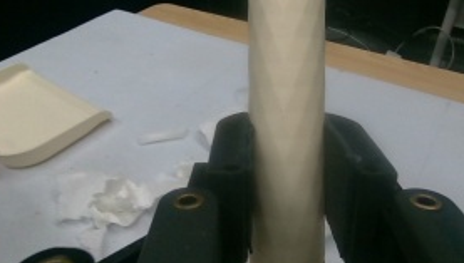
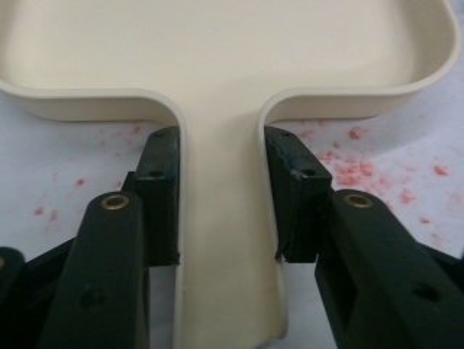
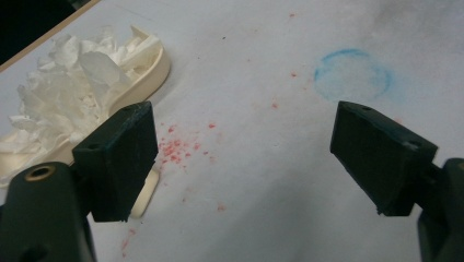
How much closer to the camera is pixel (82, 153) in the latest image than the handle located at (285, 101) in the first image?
23 millimeters
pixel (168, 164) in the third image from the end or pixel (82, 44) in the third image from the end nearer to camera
pixel (168, 164) in the third image from the end
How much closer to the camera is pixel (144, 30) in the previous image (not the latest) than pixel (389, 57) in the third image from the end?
346 millimeters
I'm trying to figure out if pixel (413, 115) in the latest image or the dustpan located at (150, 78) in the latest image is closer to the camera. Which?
pixel (413, 115) in the latest image
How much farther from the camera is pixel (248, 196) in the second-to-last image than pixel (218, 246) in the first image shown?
36 millimeters
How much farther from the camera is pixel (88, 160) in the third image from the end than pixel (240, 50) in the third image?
132 millimeters
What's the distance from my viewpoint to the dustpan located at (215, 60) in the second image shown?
119 millimeters
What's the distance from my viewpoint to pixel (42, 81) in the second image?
109 millimeters
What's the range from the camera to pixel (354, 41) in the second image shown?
127 millimeters
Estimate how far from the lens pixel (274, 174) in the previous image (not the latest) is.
90 millimeters
